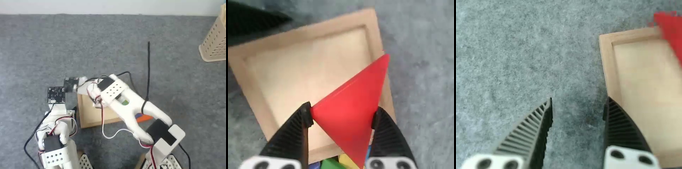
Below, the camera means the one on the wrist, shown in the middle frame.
Quick one: the red triangle at 351,102 or the spot at pixel 233,96, which is farther out from the camera? The spot at pixel 233,96.
Is the square wooden tray at 309,29 nearer the camera than the spot at pixel 450,33 is? (Y/N) Y.
How far is the spot at pixel 331,8 away from the red triangle at 351,102? Approx. 8.2 centimeters.
What's the range from the camera to the spot at pixel 331,8? Approx. 13.7 centimeters.
Estimate the camera's range to the spot at pixel 426,122. Approx. 18.7 centimeters.
